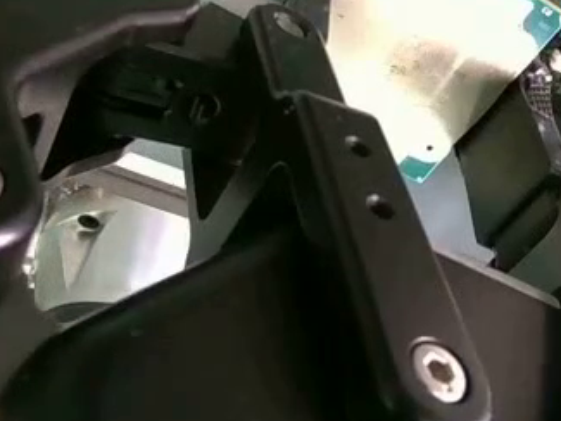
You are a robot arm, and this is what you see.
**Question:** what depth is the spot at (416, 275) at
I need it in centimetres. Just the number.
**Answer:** 7.6

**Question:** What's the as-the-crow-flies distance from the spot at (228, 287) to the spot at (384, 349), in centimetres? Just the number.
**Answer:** 1.9

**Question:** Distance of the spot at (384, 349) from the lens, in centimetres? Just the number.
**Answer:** 6.6

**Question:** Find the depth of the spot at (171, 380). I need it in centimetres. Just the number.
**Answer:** 6.4

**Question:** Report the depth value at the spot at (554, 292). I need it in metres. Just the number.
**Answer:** 0.101

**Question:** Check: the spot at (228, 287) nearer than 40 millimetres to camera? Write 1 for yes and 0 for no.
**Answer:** 0

